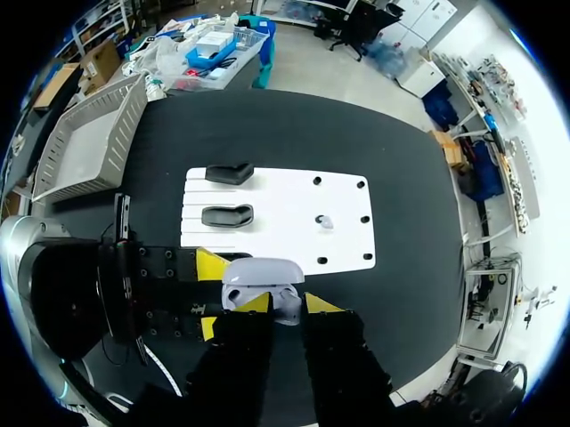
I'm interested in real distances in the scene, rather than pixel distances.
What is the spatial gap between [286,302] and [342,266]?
0.192m

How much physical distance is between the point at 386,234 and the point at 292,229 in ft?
0.585

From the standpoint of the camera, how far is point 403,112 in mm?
1565

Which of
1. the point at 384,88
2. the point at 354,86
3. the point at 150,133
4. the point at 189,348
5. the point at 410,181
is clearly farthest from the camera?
the point at 384,88

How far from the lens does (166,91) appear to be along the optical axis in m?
0.443

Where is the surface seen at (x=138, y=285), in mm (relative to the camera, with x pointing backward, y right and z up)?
(-91, -101, -42)

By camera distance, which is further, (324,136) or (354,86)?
(354,86)

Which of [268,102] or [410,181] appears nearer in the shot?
[268,102]

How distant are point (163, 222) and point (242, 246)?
13.0 cm

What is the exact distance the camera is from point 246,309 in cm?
8.6

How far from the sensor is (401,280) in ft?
0.989

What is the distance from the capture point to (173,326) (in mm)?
95

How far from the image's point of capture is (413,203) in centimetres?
33.9

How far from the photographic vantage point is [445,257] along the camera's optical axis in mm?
344

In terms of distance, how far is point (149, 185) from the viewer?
0.787 feet

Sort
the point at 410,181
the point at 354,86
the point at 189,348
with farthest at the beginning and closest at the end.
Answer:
1. the point at 354,86
2. the point at 410,181
3. the point at 189,348

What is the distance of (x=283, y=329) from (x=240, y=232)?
0.513 ft

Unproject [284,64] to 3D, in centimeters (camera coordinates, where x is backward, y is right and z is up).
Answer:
(-133.5, -4.3, 154.0)

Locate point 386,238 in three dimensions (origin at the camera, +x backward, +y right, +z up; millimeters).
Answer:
(-307, 175, -28)

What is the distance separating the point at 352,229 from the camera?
0.941ft

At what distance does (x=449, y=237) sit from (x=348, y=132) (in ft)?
1.215

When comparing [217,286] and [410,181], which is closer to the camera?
[217,286]

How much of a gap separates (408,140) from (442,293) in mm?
396
